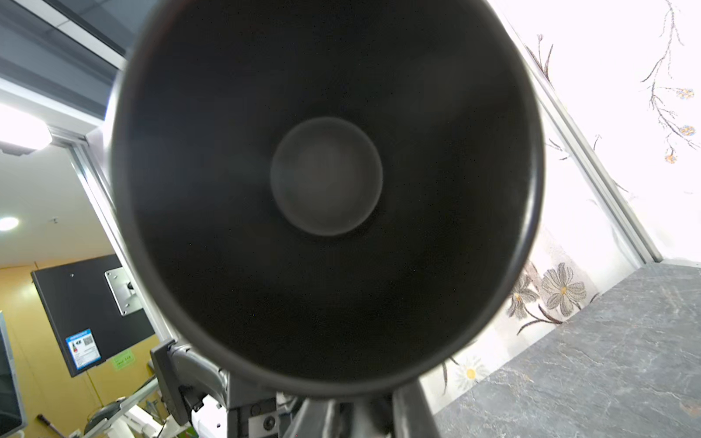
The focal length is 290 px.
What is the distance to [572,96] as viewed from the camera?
25.18 inches

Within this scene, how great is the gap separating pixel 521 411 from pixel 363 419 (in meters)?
0.596

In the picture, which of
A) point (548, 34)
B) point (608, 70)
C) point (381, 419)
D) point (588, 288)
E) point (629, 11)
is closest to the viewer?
point (381, 419)

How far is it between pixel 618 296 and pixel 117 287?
3.852 feet

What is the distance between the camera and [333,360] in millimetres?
71

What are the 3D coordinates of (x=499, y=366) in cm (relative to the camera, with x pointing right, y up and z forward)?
(33.6, -30.9, 67.3)

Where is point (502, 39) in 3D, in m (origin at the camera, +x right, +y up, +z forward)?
(0.034, 0.037, 0.062)

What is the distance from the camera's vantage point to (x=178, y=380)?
1.360ft

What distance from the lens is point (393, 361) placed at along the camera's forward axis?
0.068 metres

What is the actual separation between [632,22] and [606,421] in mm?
597

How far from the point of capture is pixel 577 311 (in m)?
0.688

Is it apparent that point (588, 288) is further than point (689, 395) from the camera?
Yes

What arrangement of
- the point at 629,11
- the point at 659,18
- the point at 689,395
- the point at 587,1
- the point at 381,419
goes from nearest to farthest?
1. the point at 381,419
2. the point at 689,395
3. the point at 659,18
4. the point at 629,11
5. the point at 587,1

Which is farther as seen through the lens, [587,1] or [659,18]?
[587,1]

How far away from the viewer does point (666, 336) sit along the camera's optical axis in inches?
18.24

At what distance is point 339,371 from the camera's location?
6.7 cm

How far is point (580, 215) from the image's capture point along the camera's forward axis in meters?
0.692

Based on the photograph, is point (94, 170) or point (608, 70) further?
point (94, 170)

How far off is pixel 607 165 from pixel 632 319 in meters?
0.321

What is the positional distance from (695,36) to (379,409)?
678 mm

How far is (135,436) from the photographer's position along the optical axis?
113.0 centimetres

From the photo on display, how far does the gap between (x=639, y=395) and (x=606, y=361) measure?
0.272 ft

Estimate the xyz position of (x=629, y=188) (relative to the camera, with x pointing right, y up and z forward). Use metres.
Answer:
(0.629, 0.064, 0.631)
